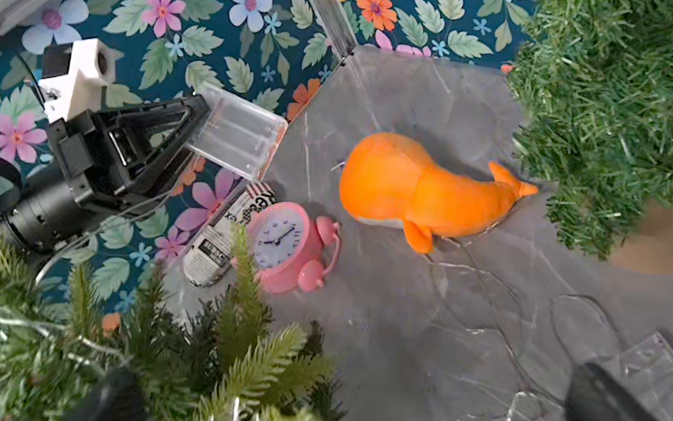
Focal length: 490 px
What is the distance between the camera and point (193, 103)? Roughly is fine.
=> 38 cm
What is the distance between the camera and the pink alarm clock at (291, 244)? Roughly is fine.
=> 67 cm
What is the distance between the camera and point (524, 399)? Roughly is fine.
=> 49 cm
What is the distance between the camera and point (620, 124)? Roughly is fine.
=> 30 cm
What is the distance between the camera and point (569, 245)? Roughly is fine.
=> 42 cm
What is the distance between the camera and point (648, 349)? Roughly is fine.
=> 47 cm
